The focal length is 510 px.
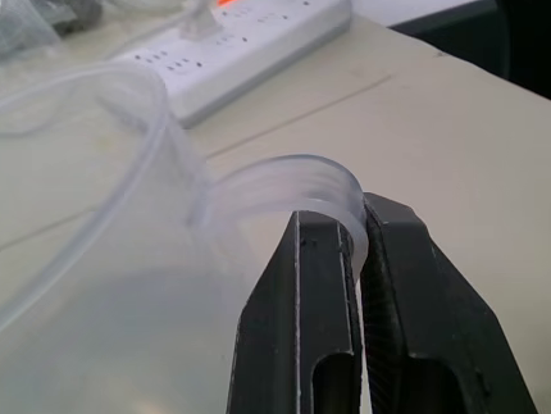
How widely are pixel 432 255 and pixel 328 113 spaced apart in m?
0.243

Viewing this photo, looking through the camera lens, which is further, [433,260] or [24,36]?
[24,36]

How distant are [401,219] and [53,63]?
410 mm

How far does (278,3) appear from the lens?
385 millimetres

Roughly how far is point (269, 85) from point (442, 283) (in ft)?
0.969

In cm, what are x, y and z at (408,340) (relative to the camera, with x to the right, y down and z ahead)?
(1.6, 1.6, 6.0)

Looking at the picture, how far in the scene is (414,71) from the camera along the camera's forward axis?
1.091ft

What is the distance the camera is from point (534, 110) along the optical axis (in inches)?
10.90

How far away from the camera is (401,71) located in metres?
0.335

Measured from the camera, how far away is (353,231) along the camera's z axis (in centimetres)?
7.9

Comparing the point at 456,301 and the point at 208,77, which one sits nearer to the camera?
the point at 456,301

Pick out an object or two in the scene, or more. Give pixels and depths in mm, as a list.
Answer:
- white power strip [245,31]: 354 mm

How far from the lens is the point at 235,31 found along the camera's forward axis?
357 mm

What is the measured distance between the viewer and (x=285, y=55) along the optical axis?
0.350 m

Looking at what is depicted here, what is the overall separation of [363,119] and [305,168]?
208mm

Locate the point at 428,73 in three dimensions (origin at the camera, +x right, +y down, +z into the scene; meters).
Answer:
(0.101, -0.088, 0.327)

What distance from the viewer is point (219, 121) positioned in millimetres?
319

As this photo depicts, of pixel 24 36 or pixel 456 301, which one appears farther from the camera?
pixel 24 36
